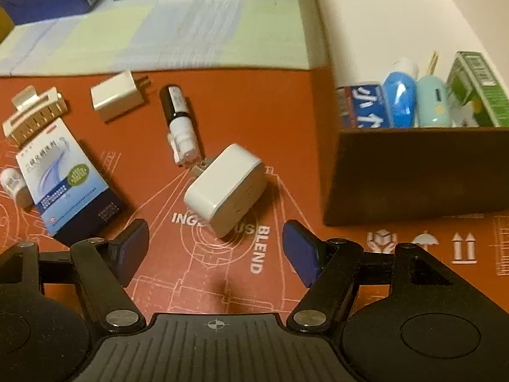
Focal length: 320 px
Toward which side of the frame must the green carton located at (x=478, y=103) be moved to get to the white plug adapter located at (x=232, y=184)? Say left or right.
left

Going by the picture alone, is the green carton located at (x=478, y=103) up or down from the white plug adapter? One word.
up

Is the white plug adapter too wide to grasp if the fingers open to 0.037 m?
yes

